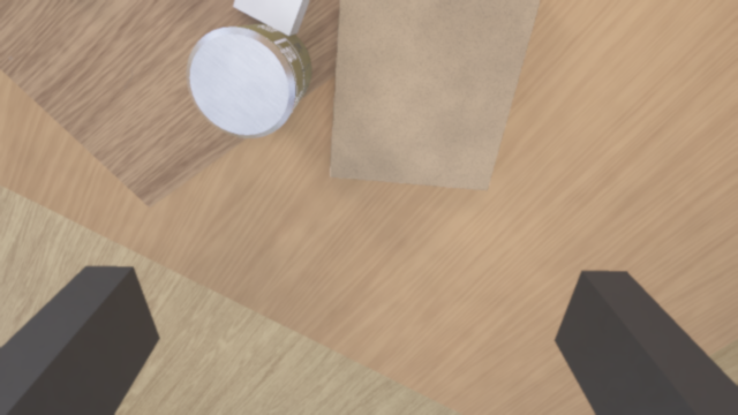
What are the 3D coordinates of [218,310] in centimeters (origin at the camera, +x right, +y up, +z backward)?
(-52.6, -36.0, -128.8)

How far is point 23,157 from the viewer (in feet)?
1.26

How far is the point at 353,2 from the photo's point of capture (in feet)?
0.99

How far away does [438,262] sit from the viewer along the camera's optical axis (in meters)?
0.46

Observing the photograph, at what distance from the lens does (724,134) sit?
39.2 centimetres

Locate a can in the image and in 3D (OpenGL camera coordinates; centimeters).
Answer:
(248, 78), at (-8.1, 8.7, -24.9)

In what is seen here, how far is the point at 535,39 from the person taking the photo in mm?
344

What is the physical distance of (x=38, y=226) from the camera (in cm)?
111.6

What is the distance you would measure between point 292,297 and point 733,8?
1.791 ft

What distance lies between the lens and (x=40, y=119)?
1.204 ft

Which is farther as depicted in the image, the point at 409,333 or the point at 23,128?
the point at 409,333

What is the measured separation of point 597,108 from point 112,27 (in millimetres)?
469

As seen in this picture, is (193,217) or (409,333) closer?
(193,217)

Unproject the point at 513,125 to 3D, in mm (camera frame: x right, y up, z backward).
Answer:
(150, 85, -381)

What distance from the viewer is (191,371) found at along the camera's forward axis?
1430mm

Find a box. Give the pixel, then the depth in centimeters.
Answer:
(426, 88), 33.6 centimeters

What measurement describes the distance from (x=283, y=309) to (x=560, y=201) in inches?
14.58

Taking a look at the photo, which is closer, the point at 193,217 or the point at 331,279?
the point at 193,217

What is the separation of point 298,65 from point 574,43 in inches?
10.25
